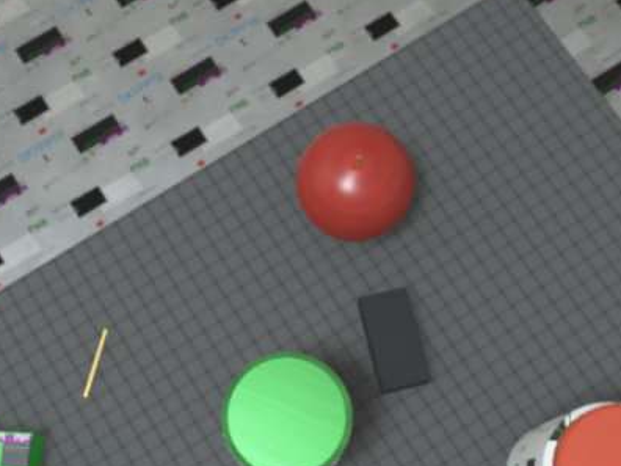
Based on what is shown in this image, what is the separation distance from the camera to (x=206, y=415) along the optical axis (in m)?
0.66

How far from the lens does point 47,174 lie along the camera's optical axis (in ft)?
5.37

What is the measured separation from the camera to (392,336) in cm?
65.8

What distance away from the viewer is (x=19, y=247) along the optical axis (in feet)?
5.25

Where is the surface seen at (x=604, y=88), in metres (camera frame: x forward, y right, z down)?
(1.688, 0.488, -0.239)

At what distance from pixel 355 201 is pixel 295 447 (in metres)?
0.17

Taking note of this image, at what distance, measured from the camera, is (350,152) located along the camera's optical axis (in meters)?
0.64

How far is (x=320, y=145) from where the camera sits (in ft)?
2.13

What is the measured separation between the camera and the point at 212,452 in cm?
65.6

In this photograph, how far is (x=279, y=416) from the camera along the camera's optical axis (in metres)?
0.56

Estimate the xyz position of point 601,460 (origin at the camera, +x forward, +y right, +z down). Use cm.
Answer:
(53.0, 15.5, 12.1)

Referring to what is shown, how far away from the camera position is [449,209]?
706mm

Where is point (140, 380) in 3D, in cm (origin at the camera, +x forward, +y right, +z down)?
(66.9, -11.5, 10.0)
